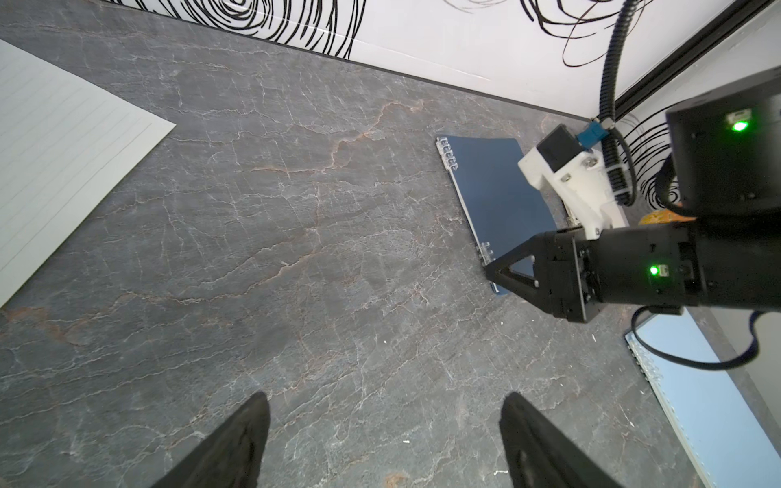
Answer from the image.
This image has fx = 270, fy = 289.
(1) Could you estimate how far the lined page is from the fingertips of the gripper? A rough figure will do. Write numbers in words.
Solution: twenty-nine centimetres
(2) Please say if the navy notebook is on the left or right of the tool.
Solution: right
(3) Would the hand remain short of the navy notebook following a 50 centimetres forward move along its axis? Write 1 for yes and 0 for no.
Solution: 0
